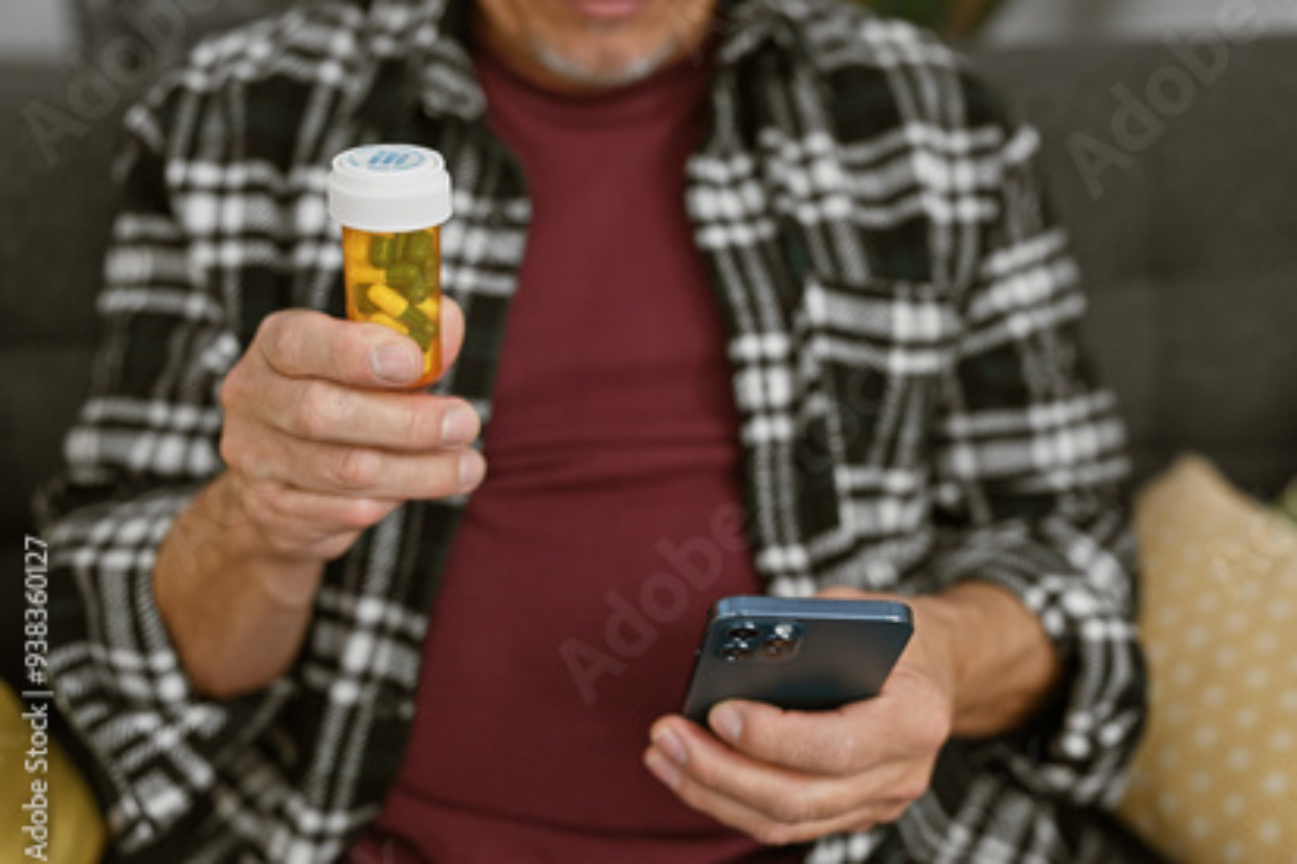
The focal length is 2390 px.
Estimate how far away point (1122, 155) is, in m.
1.185
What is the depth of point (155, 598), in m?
0.943
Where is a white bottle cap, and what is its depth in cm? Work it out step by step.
Pixel: (390, 190)
Edge pixels: (328, 186), (450, 190)
Size in the image = √((450 − 328)² + (190 − 186)²) = 122 px
Physical size ≈ 3.7 cm
Depth = focal length × physical size / size in the image = 2390 × 3.7 / 122 = 72.5 cm
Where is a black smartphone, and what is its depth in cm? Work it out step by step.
Pixel: (796, 651)
Edge pixels: (692, 670), (909, 636)
Size in the image = √((909 − 692)² + (670 − 636)²) = 220 px
Physical size ≈ 7.7 cm
Depth = focal length × physical size / size in the image = 2390 × 7.7 / 220 = 83.7 cm
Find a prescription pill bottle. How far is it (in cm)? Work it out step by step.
Pixel: (394, 240)
Edge pixels: (378, 146), (419, 384)
Size in the image = √((419 − 378)² + (384 − 146)²) = 242 px
Physical size ≈ 7.3 cm
Depth = focal length × physical size / size in the image = 2390 × 7.3 / 242 = 72.1 cm
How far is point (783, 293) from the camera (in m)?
1.018
